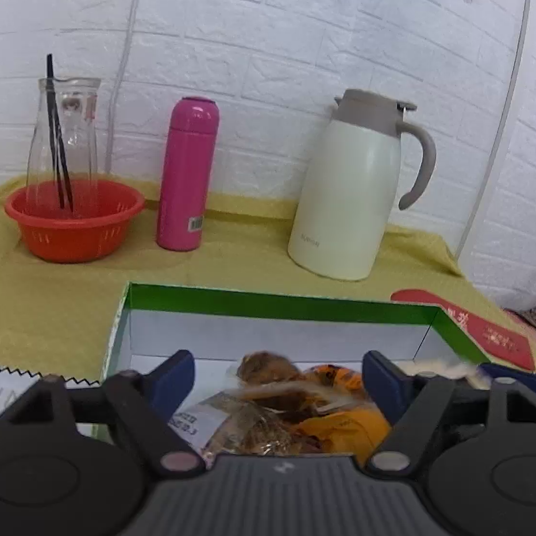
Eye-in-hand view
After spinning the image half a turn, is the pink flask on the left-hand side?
no
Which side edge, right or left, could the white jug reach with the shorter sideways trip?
right
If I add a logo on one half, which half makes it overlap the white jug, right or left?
right
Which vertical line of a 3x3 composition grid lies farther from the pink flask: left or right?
right
